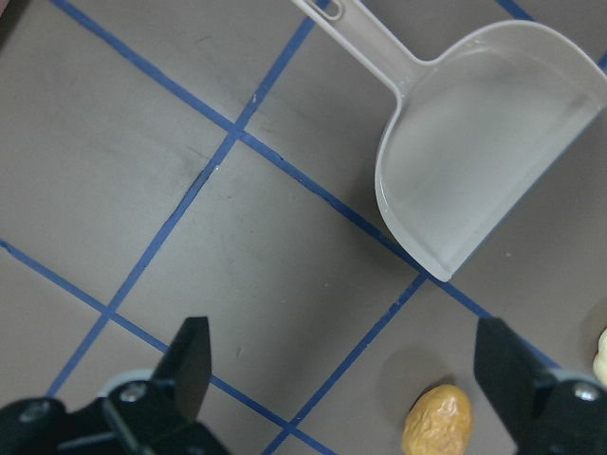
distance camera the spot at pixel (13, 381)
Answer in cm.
46.6 cm

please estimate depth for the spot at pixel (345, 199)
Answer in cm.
44.0 cm

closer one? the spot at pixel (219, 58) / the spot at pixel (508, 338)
The spot at pixel (508, 338)

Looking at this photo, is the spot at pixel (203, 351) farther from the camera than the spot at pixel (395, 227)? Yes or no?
No

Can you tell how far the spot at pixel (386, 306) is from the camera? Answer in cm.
46.0 cm

